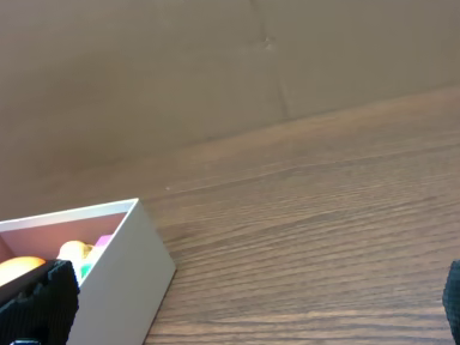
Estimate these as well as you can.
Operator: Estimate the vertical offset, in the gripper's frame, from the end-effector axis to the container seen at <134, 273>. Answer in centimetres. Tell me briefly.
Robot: Move the gripper 17.0 centimetres down.
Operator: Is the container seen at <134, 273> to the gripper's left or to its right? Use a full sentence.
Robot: From the hand's current position, the container seen at <134, 273> is to the left.
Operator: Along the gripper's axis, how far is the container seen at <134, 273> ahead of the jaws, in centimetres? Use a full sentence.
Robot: Measured along the approach axis, the fingertips are short of the container seen at <134, 273> by 18.1 centimetres.
